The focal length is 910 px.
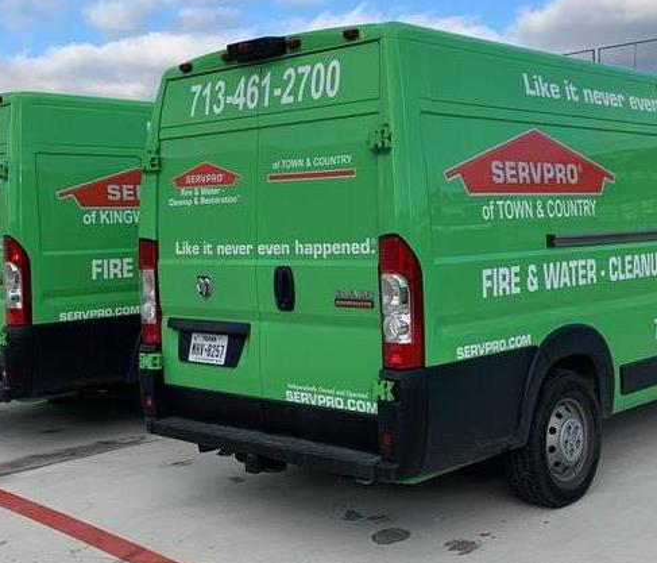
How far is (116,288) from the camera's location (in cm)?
713

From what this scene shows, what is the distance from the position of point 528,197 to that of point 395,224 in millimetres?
1040

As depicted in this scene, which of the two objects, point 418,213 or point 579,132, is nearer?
point 418,213

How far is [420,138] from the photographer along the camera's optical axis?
4225mm

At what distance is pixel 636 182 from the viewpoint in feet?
18.7

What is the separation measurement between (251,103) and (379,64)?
897 mm

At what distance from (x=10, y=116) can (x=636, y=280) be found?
4546mm

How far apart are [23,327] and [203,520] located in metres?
2.25

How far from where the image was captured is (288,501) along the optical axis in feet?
18.0

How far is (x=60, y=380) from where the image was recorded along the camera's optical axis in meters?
6.78

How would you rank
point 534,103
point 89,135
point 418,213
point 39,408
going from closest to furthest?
point 418,213
point 534,103
point 89,135
point 39,408

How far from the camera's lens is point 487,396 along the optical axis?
4.51 metres

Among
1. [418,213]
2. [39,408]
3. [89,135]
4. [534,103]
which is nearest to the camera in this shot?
[418,213]

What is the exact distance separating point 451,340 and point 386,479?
72 cm

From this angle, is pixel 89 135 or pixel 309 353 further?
pixel 89 135

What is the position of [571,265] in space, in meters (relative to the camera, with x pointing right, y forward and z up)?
(1.37, 5.09, 0.09)

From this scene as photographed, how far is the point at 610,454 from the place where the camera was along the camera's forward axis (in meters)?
6.26

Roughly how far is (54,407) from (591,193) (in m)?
5.61

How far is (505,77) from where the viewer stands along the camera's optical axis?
4.80m

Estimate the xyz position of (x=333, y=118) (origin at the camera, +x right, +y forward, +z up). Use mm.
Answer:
(26, 4430, 798)

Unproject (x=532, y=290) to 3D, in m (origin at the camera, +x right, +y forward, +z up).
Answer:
(1.08, 4.80, -0.05)

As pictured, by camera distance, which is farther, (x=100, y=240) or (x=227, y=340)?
(x=100, y=240)

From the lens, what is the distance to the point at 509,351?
15.2 feet
